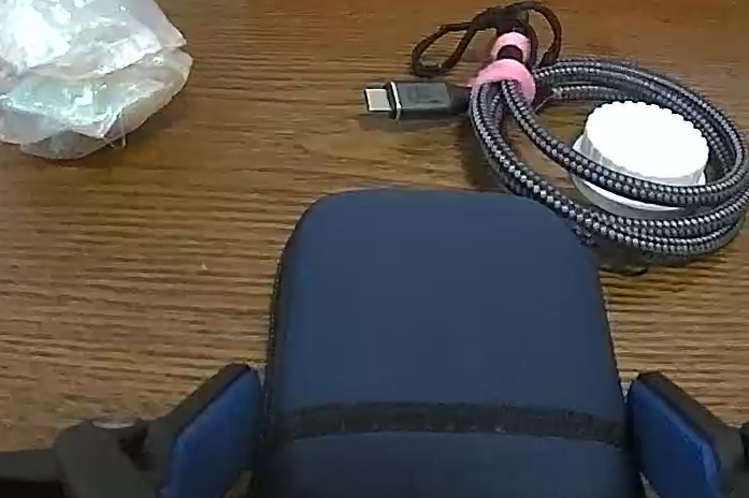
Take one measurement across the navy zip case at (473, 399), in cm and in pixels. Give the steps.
True size ≈ 6.5 cm
Edges: (261, 399), (624, 399)
Size in the image = 624 - 261 = 363 px
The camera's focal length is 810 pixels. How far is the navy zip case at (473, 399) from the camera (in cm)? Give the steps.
Distance = focal length * true size / size in the image = 810 * 6.5 / 363 = 14.5 cm
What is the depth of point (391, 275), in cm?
15.7
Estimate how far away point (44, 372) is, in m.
0.164
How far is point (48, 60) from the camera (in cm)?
18.9
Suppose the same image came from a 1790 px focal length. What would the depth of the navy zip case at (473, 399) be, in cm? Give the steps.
Distance = focal length * true size / size in the image = 1790 * 6.5 / 363 = 32.1 cm
